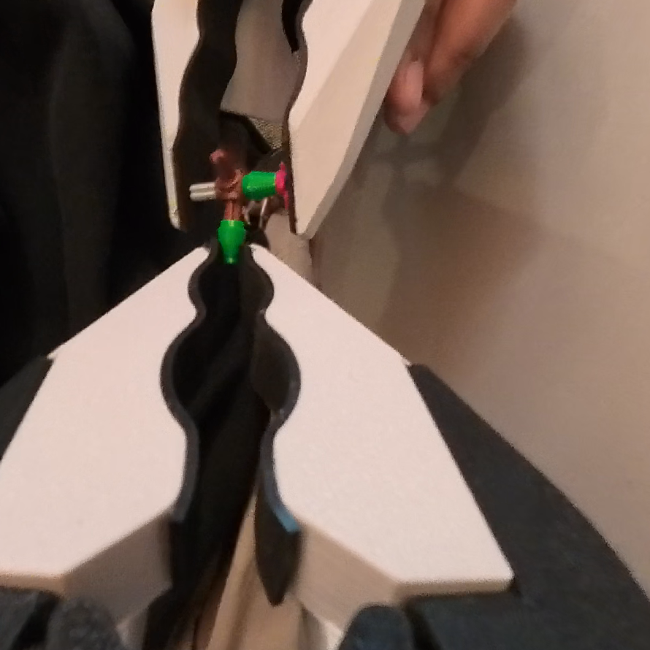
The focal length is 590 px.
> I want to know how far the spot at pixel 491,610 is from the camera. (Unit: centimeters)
6.6 cm
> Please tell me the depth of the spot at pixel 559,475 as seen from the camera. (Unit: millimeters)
189 mm
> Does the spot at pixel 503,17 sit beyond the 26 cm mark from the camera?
no
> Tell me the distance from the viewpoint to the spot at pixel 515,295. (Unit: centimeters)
20.8 cm
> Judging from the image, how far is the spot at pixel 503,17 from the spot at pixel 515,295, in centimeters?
8.6 cm
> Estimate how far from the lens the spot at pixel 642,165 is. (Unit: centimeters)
19.7 cm
